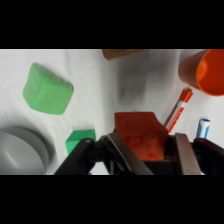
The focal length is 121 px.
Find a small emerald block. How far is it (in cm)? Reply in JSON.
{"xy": [80, 135], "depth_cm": 28.7}
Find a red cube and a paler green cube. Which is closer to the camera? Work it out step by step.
Red cube: at (140, 134), depth ≈ 12.0 cm
Paler green cube: at (47, 95), depth ≈ 24.3 cm
Comparison: 12.0 < 24.3
Closer to the camera: red cube
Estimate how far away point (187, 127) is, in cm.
29.7
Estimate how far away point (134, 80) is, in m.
0.267
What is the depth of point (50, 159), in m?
0.344
